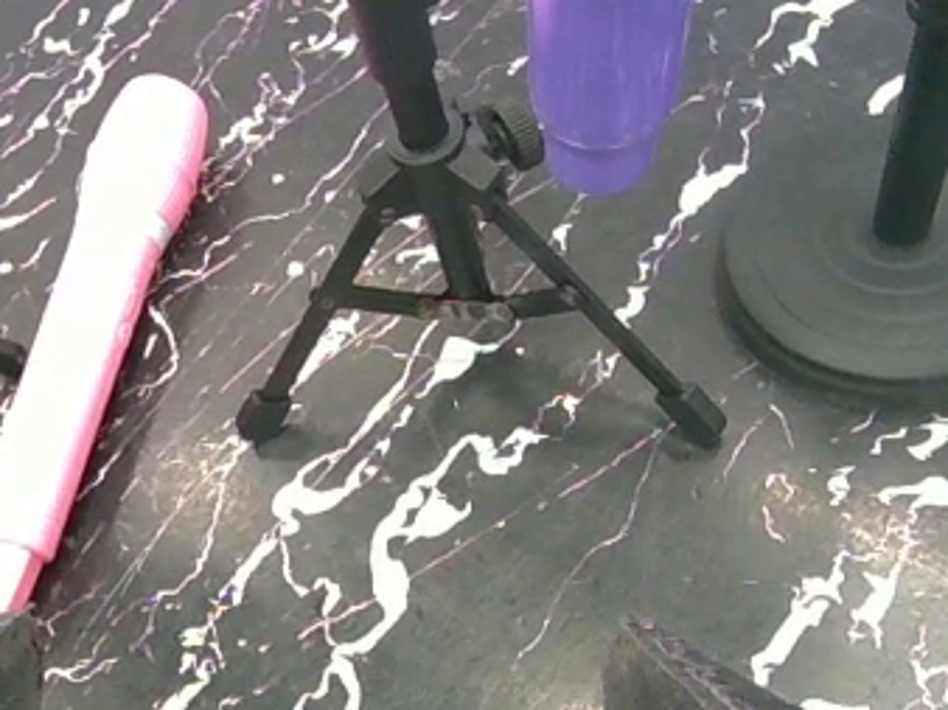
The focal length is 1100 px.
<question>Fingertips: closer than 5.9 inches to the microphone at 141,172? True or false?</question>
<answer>false</answer>
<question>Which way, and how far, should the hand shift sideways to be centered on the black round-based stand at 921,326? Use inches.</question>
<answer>right by 7.3</answer>
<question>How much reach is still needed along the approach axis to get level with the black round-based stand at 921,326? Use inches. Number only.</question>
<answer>6.9</answer>
